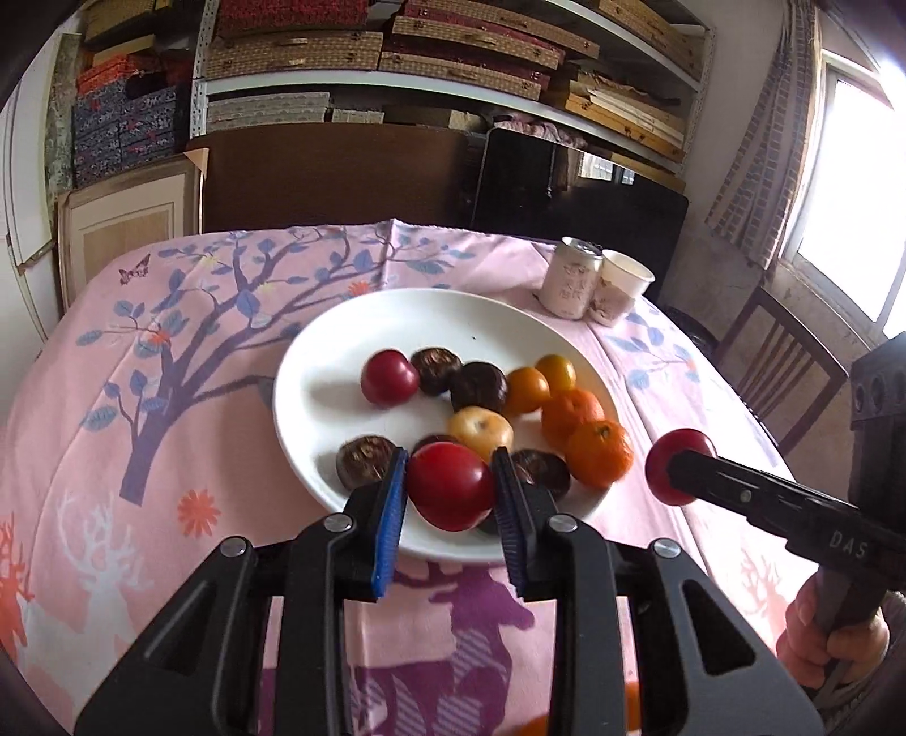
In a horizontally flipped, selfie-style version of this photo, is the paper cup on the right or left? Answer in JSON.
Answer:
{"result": "left"}
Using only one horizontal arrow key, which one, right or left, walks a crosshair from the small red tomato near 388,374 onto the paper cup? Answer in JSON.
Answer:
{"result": "right"}
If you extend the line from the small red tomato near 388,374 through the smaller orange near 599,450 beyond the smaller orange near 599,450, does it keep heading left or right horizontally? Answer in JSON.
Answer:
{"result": "right"}
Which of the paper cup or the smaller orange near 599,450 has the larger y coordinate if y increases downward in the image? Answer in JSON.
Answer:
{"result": "the smaller orange"}
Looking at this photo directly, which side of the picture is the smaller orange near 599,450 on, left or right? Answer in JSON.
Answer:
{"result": "right"}
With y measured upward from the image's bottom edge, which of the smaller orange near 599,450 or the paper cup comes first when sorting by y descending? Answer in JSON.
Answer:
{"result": "the paper cup"}
